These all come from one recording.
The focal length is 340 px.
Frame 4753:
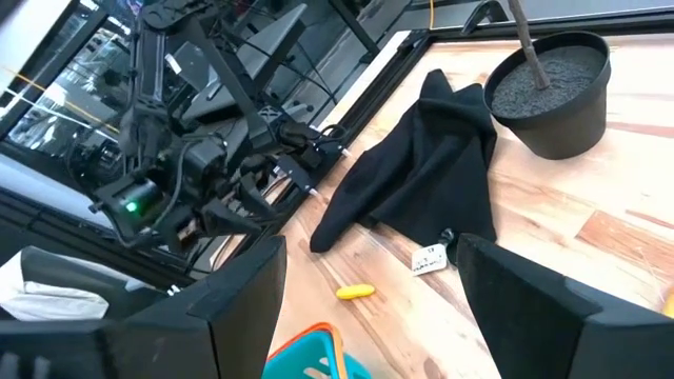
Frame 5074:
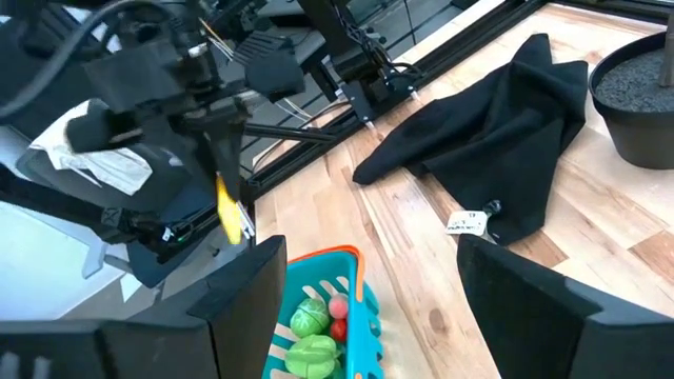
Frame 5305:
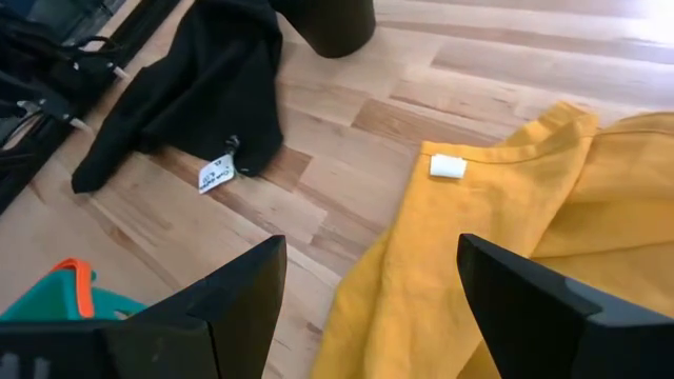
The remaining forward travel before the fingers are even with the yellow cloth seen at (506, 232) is 11.4 cm.
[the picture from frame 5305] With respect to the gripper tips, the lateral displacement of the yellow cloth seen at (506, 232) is 10.2 cm to the right.
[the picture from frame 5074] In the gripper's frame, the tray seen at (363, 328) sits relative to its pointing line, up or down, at 18.8 cm down.
